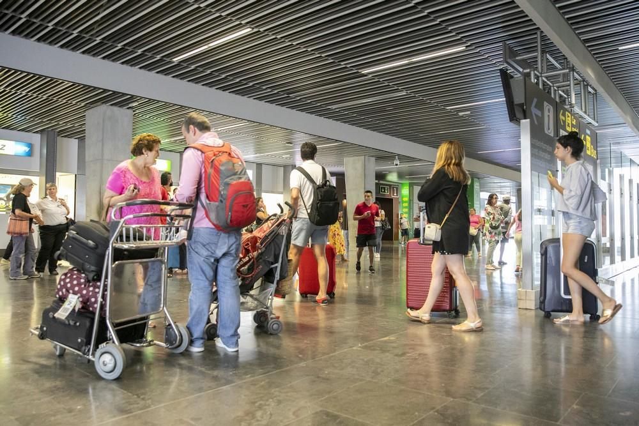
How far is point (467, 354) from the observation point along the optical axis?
328 centimetres

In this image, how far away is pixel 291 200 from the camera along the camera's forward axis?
4824mm

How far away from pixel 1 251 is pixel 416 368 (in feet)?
49.5

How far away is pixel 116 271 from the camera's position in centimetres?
298

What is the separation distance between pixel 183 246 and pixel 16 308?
3633mm

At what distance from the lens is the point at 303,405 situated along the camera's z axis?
2.30 metres

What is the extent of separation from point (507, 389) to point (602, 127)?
13.4m

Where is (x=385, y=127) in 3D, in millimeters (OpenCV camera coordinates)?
(1900, -2460, 14320)

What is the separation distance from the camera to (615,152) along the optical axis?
10320 mm

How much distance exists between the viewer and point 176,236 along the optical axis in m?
3.21

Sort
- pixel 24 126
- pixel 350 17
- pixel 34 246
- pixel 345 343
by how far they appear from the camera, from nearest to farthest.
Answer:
1. pixel 345 343
2. pixel 350 17
3. pixel 34 246
4. pixel 24 126

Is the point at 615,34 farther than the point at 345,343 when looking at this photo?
Yes

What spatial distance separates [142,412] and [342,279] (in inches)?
235

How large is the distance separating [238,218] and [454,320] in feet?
7.98

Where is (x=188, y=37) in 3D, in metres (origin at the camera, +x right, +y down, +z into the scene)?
(-1.93, -2.58, 7.31)

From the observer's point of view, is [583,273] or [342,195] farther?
[342,195]

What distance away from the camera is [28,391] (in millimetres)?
2471

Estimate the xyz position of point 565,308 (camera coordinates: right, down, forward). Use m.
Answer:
(2.34, 0.91, 4.74)

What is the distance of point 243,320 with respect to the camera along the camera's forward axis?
440 centimetres

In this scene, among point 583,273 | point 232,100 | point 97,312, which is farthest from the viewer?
point 232,100

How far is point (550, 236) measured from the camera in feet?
20.2

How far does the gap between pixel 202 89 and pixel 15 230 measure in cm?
424

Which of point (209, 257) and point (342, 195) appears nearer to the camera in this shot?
point (209, 257)
